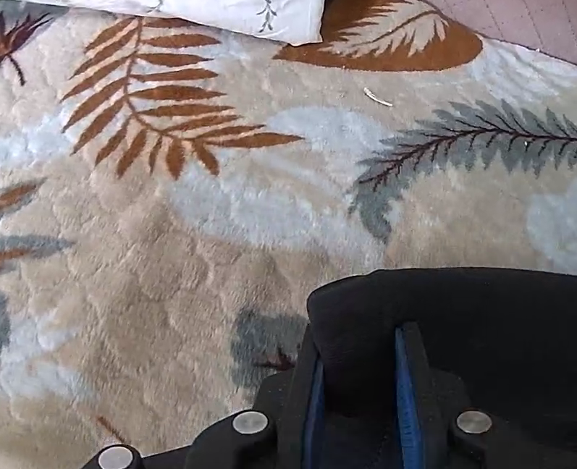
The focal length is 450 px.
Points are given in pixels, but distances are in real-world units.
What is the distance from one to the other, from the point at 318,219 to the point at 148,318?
0.107m

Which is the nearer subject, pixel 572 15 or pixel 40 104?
pixel 40 104

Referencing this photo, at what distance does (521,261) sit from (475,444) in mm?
213

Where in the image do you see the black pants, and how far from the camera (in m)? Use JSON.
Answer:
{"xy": [563, 348], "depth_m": 0.113}

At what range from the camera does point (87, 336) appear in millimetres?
207

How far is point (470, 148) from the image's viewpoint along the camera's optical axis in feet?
0.910

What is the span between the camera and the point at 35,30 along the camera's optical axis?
0.288m

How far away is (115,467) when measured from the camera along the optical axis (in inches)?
2.59

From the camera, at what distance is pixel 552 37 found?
321mm

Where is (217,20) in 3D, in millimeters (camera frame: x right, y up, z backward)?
(-52, 142, -273)

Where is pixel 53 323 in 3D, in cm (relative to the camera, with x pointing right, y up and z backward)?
(-12.4, -4.6, -20.8)

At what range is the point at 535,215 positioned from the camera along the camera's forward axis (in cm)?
26.0

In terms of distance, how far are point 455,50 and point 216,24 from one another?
0.620 feet

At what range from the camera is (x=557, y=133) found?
295 mm

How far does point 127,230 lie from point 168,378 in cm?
8.2

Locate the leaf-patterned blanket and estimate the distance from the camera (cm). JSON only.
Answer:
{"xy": [129, 218], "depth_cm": 23.7}

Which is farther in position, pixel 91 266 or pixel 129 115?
pixel 129 115

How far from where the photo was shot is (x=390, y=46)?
12.35 inches
